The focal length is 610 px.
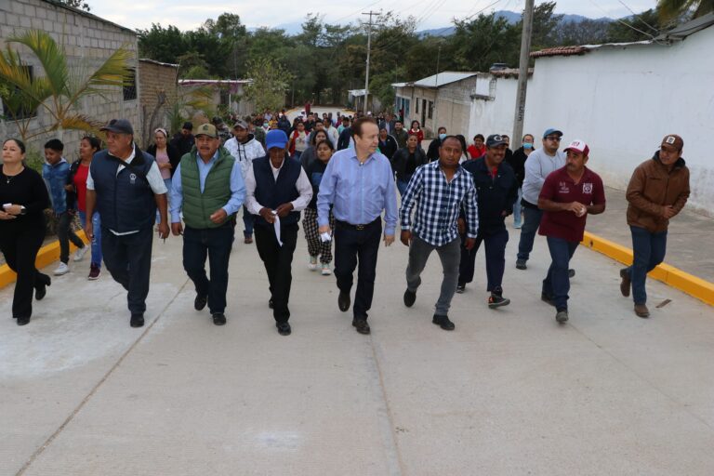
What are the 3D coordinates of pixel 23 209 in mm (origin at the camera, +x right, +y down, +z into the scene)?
(-2749, -234, 5070)

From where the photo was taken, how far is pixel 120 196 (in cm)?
504

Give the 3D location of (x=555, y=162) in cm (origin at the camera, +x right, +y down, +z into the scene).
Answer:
(229, -88, 711)

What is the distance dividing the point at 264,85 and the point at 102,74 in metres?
32.6

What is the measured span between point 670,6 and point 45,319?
16689 millimetres

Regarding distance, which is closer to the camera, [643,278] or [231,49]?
[643,278]

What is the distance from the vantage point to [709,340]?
531cm

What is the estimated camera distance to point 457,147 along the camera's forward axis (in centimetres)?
516

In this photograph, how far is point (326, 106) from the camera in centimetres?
6844

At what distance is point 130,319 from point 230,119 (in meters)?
25.6

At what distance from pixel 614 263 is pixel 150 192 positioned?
596cm

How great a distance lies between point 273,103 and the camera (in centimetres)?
4041

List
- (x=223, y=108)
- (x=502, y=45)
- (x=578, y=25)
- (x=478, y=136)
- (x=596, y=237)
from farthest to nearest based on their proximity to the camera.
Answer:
1. (x=578, y=25)
2. (x=502, y=45)
3. (x=223, y=108)
4. (x=478, y=136)
5. (x=596, y=237)

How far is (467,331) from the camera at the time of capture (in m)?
5.45

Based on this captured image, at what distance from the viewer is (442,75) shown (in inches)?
1337

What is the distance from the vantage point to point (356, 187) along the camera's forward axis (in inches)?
198

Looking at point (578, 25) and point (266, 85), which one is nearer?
point (266, 85)

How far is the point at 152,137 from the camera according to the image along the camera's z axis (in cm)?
1512

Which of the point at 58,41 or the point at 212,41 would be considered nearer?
the point at 58,41

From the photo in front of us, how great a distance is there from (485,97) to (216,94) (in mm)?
15722

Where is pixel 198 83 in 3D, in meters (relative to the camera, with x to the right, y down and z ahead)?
(-6.82, -6.66, 26.44)

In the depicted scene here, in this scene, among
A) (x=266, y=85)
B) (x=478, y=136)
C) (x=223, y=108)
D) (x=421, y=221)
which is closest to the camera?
(x=421, y=221)

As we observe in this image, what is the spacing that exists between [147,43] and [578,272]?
50.0 meters
